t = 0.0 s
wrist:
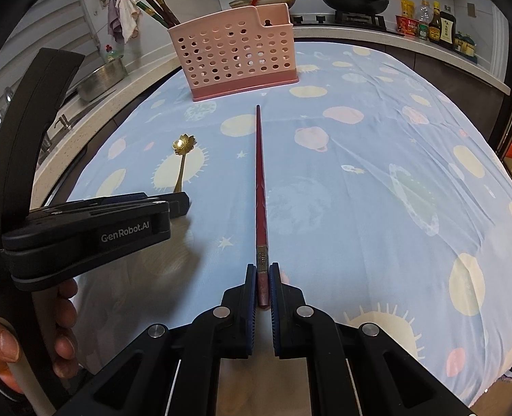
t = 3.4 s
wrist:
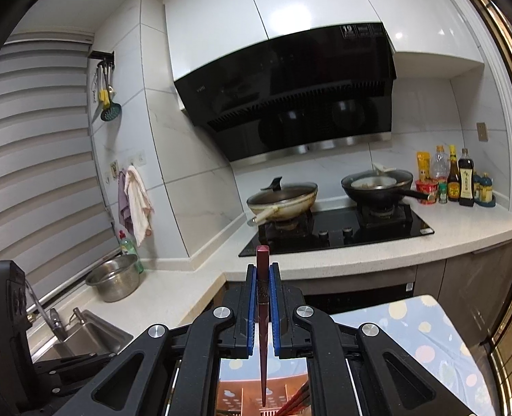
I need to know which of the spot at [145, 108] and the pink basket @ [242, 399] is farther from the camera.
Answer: the spot at [145, 108]
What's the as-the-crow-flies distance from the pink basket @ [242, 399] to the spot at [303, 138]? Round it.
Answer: 104 cm
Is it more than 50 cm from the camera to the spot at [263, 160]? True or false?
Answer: true
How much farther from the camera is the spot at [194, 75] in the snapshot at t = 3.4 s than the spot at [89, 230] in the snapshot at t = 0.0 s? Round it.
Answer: 68 cm
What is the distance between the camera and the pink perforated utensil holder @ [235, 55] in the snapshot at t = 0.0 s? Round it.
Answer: 26 cm
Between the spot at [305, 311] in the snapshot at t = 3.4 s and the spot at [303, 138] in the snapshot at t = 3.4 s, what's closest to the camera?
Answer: the spot at [305, 311] in the snapshot at t = 3.4 s
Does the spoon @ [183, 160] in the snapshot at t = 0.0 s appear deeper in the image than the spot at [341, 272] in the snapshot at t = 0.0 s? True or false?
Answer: true
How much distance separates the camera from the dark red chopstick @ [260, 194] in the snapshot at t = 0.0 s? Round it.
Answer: 16 cm
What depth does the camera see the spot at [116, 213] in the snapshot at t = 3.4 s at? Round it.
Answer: 90 cm
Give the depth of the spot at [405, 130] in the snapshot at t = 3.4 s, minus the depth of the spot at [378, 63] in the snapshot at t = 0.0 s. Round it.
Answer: 51 cm
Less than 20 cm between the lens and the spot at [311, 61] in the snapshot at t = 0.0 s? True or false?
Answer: false
